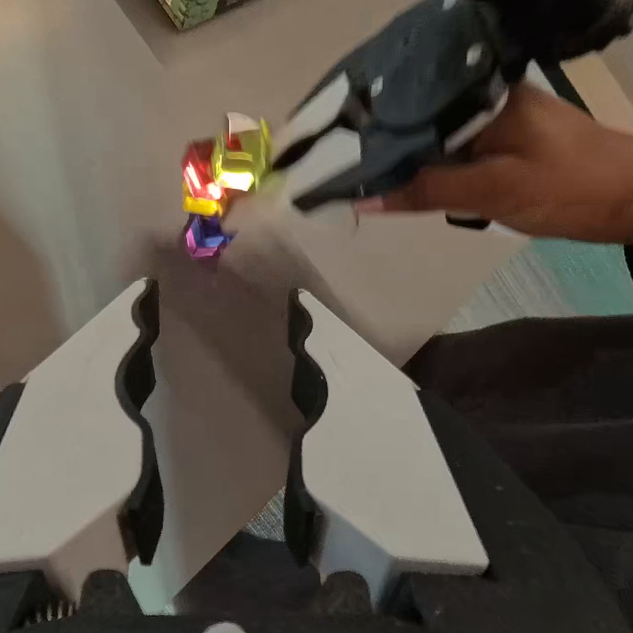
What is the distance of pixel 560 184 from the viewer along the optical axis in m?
0.235

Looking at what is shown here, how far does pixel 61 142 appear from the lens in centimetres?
30.1

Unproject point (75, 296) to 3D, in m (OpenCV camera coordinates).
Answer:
(-0.163, -0.013, 0.287)

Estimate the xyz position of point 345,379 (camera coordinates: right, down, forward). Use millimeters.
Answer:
(5, 13, 98)

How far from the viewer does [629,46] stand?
6.107 ft

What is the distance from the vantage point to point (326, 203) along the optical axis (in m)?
0.235

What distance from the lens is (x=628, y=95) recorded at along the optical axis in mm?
1806

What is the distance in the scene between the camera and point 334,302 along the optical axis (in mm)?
383

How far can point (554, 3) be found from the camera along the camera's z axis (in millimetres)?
184

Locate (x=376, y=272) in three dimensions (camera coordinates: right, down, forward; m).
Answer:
(0.044, -0.035, 0.408)

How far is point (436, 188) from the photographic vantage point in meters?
0.239

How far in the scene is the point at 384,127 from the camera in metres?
0.213
